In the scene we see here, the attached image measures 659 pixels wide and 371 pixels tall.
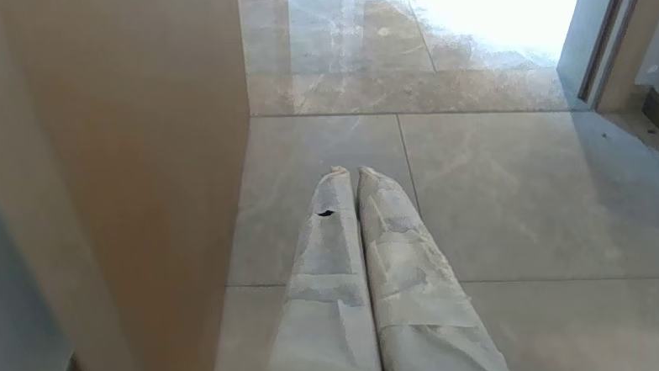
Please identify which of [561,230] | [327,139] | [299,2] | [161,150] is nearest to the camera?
[161,150]

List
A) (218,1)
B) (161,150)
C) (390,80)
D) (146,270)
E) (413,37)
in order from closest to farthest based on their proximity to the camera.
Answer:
(146,270)
(161,150)
(218,1)
(390,80)
(413,37)

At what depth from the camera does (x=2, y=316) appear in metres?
0.640

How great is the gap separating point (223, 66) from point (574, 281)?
0.797 meters

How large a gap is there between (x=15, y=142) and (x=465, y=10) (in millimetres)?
2038

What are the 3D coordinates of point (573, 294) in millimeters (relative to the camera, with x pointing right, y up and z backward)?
(453, -204, -1031)

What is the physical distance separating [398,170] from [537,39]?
947 mm

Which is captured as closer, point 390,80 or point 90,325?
point 90,325

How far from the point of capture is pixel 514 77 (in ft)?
5.608

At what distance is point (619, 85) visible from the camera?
1507 mm

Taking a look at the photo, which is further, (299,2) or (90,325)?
(299,2)

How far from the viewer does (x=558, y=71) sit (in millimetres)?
1735

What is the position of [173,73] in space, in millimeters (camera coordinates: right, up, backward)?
(-194, 138, -680)

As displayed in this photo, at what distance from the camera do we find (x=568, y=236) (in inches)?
45.35

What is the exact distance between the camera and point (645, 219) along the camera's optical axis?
1.198m

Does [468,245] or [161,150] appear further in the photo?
[468,245]

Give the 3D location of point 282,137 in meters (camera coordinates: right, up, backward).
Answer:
(-0.126, 0.123, -1.440)

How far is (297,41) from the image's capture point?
1.913 meters

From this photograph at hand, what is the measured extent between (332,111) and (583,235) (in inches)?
28.43

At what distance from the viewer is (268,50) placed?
1863 mm

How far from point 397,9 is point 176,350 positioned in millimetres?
1790

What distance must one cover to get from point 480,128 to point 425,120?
0.144 meters

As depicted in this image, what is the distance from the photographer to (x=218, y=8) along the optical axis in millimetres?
1047
